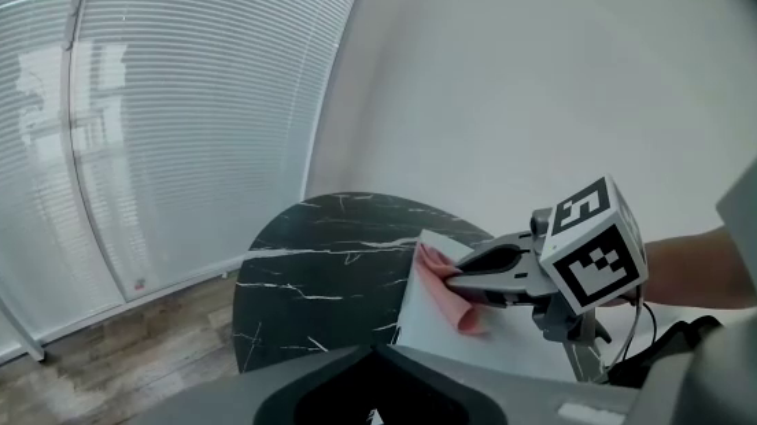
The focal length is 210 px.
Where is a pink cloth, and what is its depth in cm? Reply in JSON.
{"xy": [435, 266], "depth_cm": 24.5}
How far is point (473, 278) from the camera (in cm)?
21.1
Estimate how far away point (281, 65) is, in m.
0.705
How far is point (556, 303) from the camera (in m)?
0.140
